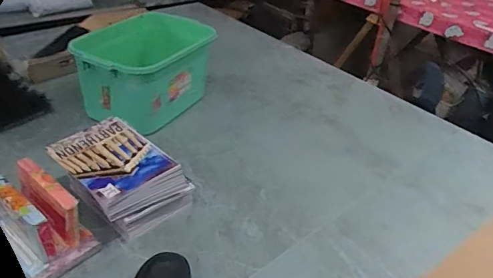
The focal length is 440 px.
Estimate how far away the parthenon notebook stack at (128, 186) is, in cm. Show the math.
Edge pixels: (91, 126), (157, 225)
True size ≈ 23.0 cm
Size in pixels = √((157 - 91)² + (225 - 126)²) = 119 px
Distance = focal length · true size / size in pixels = 440 · 23.0 / 119 = 85.0 cm
